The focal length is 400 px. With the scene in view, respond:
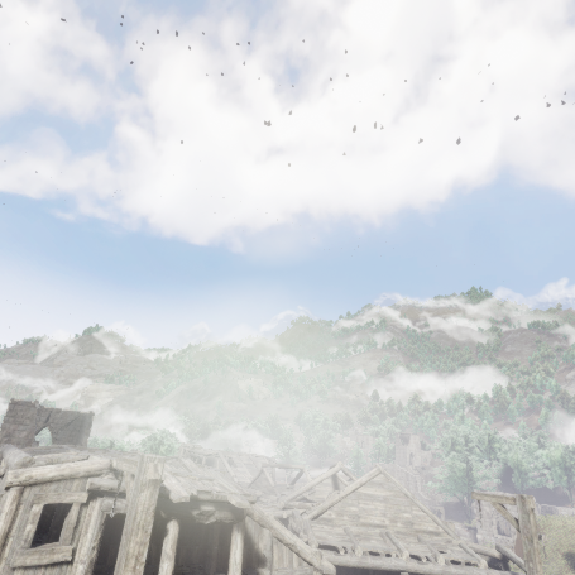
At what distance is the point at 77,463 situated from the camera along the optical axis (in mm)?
10850

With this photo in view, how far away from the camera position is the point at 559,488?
79914mm

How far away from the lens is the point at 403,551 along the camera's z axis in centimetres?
2055

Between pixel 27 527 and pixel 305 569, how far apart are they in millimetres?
10829

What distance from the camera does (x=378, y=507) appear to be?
2352cm

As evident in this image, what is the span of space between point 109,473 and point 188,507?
2.60m

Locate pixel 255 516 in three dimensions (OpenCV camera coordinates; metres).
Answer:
(-1.29, 8.62, 15.55)

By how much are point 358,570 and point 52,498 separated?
1770 cm

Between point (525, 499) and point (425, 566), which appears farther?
point (425, 566)

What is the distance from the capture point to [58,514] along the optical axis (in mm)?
13714

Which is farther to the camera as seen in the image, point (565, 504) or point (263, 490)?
point (565, 504)

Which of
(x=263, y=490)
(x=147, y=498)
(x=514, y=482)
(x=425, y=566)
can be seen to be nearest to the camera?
(x=147, y=498)

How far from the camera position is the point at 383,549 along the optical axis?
20.8 m

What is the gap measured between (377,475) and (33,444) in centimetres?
2315

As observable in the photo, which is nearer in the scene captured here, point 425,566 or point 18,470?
point 18,470

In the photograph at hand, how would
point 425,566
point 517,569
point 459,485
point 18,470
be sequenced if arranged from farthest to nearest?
point 459,485 → point 517,569 → point 425,566 → point 18,470

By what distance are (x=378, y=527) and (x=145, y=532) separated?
21.6 metres

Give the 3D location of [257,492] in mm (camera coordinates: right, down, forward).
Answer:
(-3569, 22145, 44545)

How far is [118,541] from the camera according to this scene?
499 inches

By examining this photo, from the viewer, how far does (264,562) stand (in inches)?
607

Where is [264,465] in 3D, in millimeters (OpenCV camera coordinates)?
(-2752, 19314, 44580)

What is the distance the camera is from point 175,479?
12557 millimetres

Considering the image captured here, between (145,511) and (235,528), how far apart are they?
29.2ft
